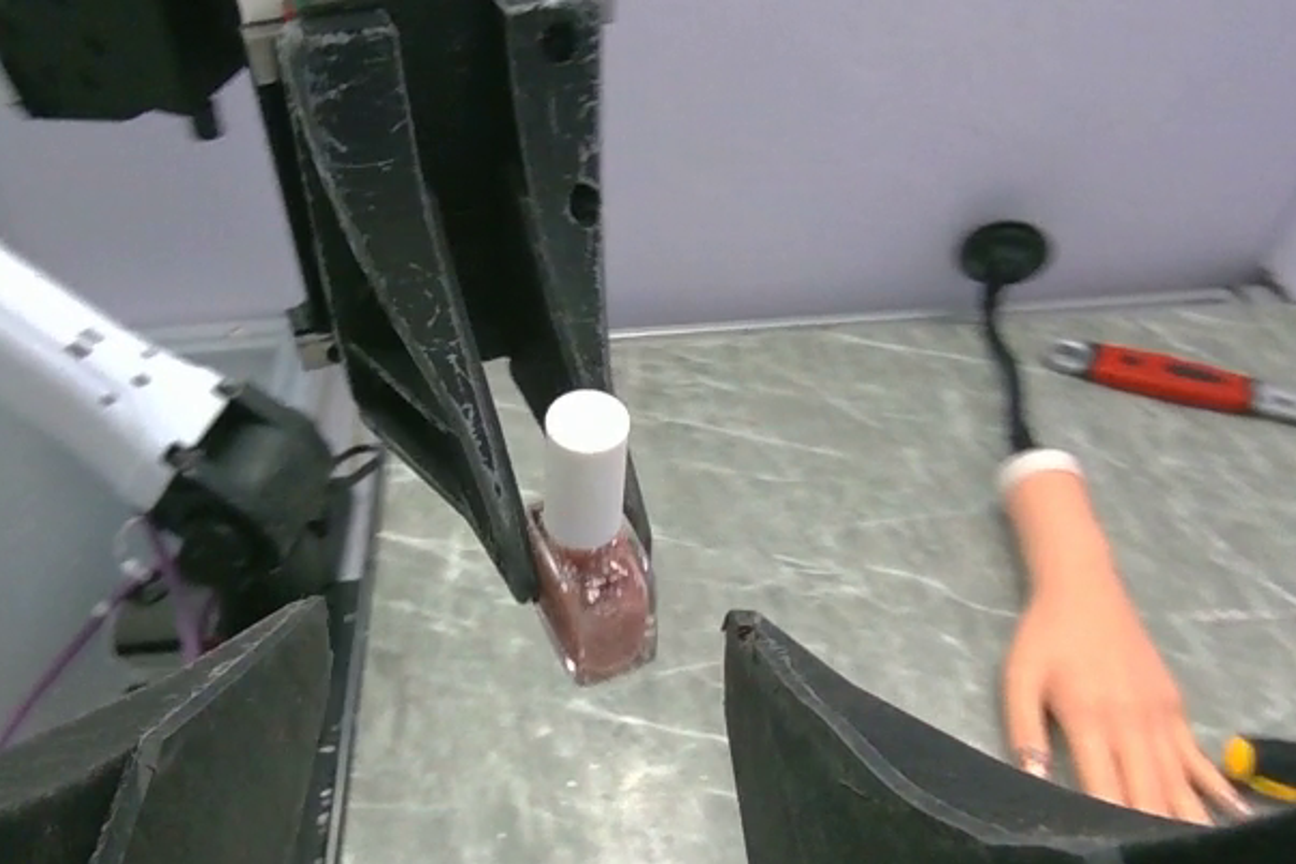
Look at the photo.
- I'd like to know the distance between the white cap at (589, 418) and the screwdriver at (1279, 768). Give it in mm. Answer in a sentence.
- As the crow flies, the white cap at (589, 418) to the screwdriver at (1279, 768) is 455 mm.
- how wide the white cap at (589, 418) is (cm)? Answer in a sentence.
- The true width of the white cap at (589, 418) is 1.5 cm.
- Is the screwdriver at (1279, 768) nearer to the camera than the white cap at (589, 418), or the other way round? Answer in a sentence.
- Checking the white cap at (589, 418) against the screwdriver at (1279, 768), the one with less depth is the white cap.
